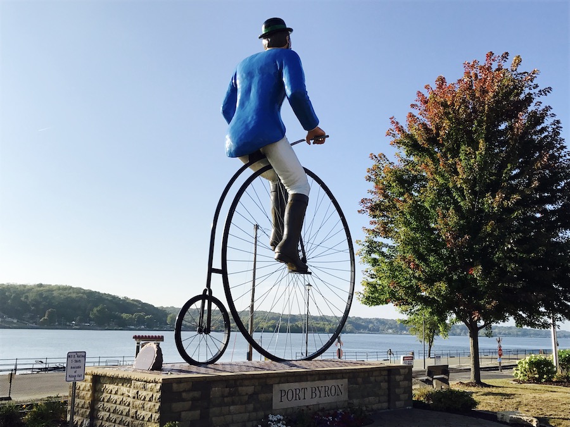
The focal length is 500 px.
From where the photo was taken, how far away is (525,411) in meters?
11.6

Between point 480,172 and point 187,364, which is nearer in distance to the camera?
point 187,364

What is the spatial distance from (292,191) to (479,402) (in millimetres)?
8480

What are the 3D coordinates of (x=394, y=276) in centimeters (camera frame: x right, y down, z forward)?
(360, 205, 1631)

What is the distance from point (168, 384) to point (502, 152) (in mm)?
12711

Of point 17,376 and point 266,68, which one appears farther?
point 17,376

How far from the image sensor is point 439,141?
1689 cm

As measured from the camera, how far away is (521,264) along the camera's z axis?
14.6m

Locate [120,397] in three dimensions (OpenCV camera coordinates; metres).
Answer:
(-2.61, 2.93, 7.91)

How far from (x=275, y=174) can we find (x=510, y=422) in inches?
262

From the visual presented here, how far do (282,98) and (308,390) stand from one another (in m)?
5.33

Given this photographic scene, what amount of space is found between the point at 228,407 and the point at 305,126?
4.91 m

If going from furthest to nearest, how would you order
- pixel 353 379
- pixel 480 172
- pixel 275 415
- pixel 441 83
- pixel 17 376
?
pixel 17 376 > pixel 441 83 > pixel 480 172 > pixel 353 379 > pixel 275 415

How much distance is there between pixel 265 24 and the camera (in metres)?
9.29

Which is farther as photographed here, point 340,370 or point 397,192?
point 397,192

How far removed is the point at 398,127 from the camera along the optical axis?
58.7 ft

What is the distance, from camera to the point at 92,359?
5300cm

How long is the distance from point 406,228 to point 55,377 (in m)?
21.6

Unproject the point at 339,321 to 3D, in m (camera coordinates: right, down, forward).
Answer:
(1.17, 2.32, 10.75)

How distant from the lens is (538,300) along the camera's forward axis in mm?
14617

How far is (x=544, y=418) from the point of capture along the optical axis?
1063 cm

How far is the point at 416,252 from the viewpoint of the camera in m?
15.5

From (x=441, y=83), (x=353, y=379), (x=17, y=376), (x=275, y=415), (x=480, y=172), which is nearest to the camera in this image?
(x=275, y=415)
